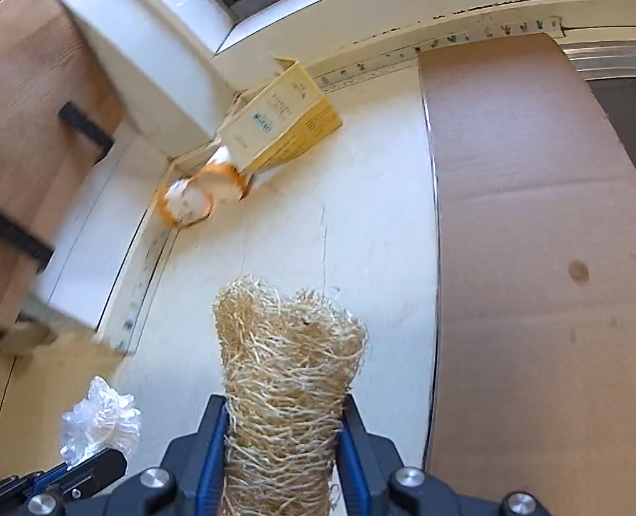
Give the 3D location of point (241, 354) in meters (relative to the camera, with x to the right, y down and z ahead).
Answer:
(-0.020, 0.026, 0.099)

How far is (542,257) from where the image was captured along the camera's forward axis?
0.211 m

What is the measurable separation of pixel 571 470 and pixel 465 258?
148 mm

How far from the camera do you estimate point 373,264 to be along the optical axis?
0.934 ft

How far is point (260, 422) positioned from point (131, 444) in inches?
5.06

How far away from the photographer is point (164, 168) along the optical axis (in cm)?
49.9

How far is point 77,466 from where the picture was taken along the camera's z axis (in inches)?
5.66

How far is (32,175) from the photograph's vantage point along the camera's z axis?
0.287 meters

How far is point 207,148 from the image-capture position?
47.0cm

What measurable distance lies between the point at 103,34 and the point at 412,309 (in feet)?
1.393

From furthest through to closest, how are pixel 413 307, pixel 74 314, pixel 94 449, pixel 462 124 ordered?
1. pixel 74 314
2. pixel 462 124
3. pixel 413 307
4. pixel 94 449

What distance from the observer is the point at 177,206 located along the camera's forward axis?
418mm

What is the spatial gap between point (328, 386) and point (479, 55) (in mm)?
406

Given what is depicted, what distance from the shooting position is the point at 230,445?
0.091 metres

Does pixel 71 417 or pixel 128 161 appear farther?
pixel 128 161

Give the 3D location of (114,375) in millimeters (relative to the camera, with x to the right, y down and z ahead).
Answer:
(-237, 133, 385)

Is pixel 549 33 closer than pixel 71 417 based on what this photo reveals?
No

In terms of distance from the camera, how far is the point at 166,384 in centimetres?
33.0

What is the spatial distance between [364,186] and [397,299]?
0.121 m

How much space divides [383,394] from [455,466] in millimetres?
67

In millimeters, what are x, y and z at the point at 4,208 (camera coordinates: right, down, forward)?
(-278, -55, 256)

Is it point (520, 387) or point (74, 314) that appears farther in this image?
point (74, 314)

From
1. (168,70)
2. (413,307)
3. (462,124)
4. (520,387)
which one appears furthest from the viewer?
(168,70)
